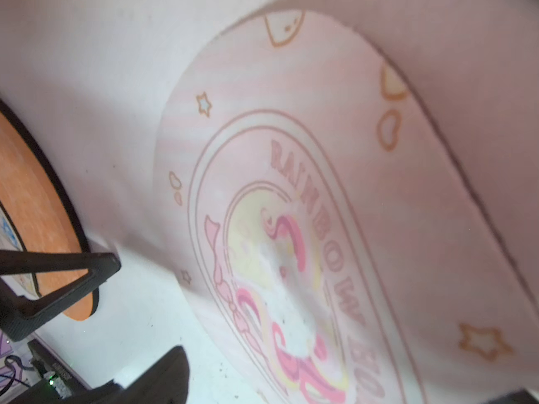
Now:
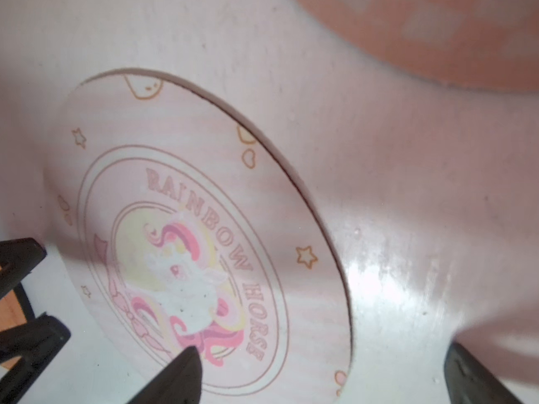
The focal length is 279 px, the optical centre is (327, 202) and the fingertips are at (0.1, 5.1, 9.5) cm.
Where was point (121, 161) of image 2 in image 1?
[248, 130]
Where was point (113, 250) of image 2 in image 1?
[224, 234]
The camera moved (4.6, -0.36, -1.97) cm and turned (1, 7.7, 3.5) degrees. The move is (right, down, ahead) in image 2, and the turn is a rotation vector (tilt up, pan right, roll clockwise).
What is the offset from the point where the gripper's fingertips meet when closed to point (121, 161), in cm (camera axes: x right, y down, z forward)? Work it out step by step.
Match in image 1: (248, 130)
Lens distortion: small
Without the rotation = (248, 130) rotated by (-1, -7.7, -3.5) degrees = (202, 138)
Parallax in x = 202 - 121 = 81 px
Pixels from centre = 202 - 327 = -125 px
Depth = (focal length * move right - pixels from centre * move ahead) / parallax = (279 * 4.6 - (-125) * (-1.97)) / 81 = (1283.4 - 246.25) / 81 = 1037.15 / 81 = 12.8 cm
Right of the camera = (x - centre x) * depth / focal length = (121 - 327) * 12.8 / 279 = -9.5 cm
Down from the camera = (y - centre y) * depth / focal length = (161 - 202) * 12.8 / 279 = -1.9 cm
From the fingertips = (right, down, depth) - fingertips = (-9.5, -1.9, 12.8) - (0.1, 5.1, 9.5) = (-9.6, -7.0, 3.3) cm
If I closed now, would that point be between the fingertips? no
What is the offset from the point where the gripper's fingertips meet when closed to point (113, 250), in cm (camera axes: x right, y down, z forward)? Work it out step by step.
Match in image 1: (224, 234)
Lens distortion: small
Without the rotation = (224, 234) rotated by (-1, -7.7, -3.5) degrees = (181, 249)
Parallax in x = 181 - 113 = 68 px
Pixels from centre = 181 - 327 = -146 px
Depth = (focal length * move right - pixels from centre * move ahead) / parallax = (279 * 4.6 - (-146) * (-1.97)) / 68 = (1283.4 - 287.62) / 68 = 995.78 / 68 = 14.6 cm
Right of the camera = (x - centre x) * depth / focal length = (113 - 327) * 14.6 / 279 = -11.2 cm
Down from the camera = (y - centre y) * depth / focal length = (250 - 202) * 14.6 / 279 = 2.5 cm
From the fingertips = (right, down, depth) - fingertips = (-11.2, 2.5, 14.6) - (0.1, 5.1, 9.5) = (-11.3, -2.6, 5.1) cm
If I closed now, would that point be between the fingertips? no
